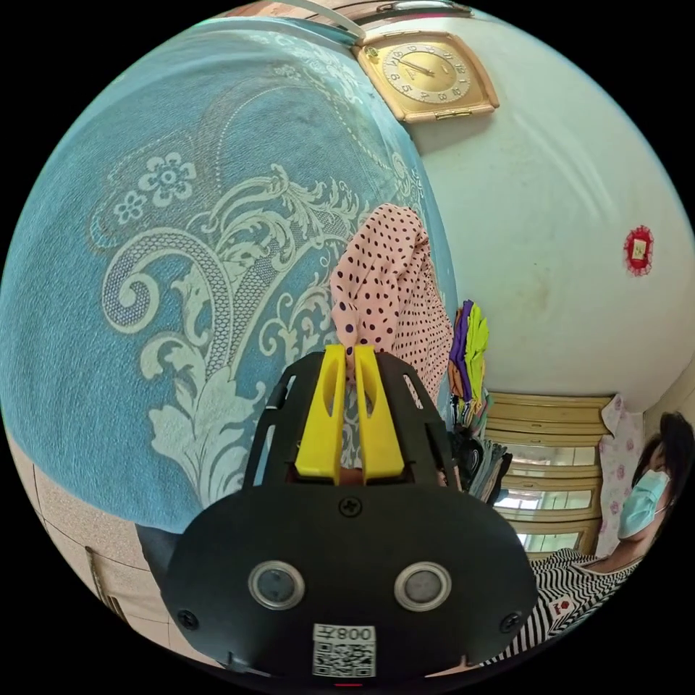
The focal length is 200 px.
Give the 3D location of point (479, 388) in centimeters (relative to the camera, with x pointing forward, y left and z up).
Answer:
(94.6, -69.4, -19.0)

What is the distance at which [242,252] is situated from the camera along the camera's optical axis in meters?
0.12

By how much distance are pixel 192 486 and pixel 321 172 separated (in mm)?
308

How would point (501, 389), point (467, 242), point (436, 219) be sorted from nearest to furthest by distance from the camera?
point (436, 219) < point (467, 242) < point (501, 389)

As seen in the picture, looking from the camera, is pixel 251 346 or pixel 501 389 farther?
pixel 501 389

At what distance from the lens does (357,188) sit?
0.23 m

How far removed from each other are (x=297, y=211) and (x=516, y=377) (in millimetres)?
1995

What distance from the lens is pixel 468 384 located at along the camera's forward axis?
85.6cm

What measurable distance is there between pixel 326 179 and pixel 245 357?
0.703 ft

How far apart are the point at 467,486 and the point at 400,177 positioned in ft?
4.38

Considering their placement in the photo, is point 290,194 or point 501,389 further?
point 501,389

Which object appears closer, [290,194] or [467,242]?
[290,194]

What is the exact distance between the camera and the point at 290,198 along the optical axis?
148mm

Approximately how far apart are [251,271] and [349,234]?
147 mm

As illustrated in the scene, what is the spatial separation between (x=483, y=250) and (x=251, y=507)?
110.5 centimetres

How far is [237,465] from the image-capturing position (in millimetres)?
115

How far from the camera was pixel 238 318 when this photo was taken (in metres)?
0.12

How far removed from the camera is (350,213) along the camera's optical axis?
0.729ft

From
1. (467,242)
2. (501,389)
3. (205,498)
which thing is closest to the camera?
(205,498)

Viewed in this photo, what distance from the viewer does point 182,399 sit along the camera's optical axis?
9.1 cm

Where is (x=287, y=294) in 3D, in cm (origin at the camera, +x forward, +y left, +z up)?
(15.5, 5.1, 4.7)

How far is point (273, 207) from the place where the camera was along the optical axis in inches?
5.28

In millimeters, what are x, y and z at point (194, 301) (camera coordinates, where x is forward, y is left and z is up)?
(96, 91, 30)
